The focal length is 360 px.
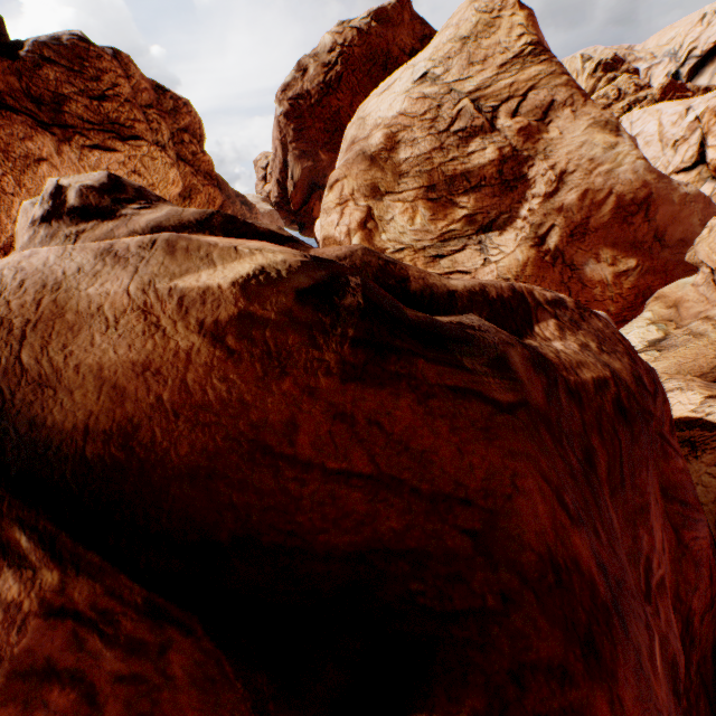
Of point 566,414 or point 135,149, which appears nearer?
point 566,414

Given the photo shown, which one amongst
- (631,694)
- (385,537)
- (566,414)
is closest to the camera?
(385,537)

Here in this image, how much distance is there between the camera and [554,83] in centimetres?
2561

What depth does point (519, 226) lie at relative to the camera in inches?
976

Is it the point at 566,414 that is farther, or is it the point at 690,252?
the point at 690,252

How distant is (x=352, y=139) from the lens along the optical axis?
30.0 m

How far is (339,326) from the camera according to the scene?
305 cm

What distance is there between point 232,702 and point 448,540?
2090mm

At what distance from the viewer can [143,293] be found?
122 inches

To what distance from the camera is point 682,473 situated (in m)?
7.92

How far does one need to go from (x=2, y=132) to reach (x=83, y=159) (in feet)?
11.2

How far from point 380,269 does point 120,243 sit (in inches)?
176

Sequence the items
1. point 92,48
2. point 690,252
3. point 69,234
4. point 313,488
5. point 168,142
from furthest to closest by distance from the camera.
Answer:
point 168,142
point 92,48
point 690,252
point 69,234
point 313,488

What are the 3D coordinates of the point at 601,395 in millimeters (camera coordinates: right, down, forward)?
(4237, 653, 6234)

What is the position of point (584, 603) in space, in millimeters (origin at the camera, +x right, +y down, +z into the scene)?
(2242, 2430, 3543)

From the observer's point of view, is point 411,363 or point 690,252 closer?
point 411,363

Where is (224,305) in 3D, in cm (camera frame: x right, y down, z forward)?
(-114, -44, 305)

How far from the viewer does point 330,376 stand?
2992mm

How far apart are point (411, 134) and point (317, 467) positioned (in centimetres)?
2912

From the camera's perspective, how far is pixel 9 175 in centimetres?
1891

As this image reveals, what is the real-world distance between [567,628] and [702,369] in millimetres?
17243

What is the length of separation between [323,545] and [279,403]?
47.3 inches

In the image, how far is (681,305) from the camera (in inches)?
693
